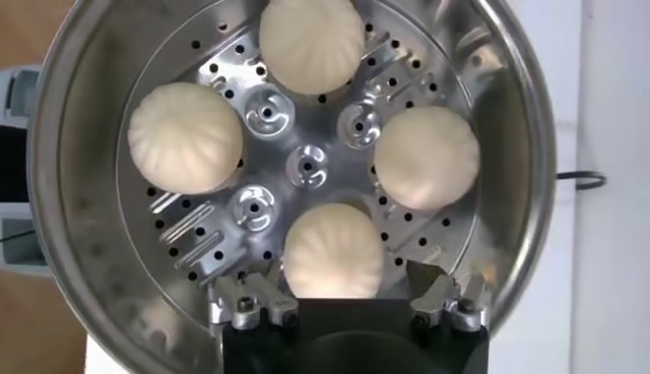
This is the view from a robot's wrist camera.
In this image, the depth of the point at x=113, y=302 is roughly 7.6 inches.
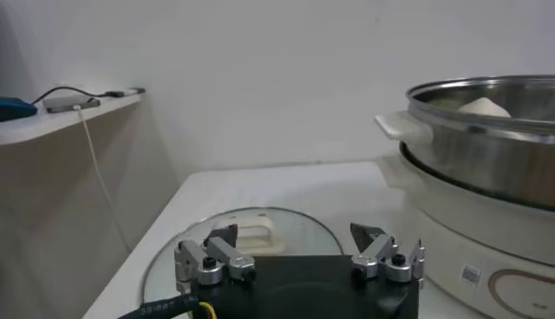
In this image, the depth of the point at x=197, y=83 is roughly 26.7 inches.
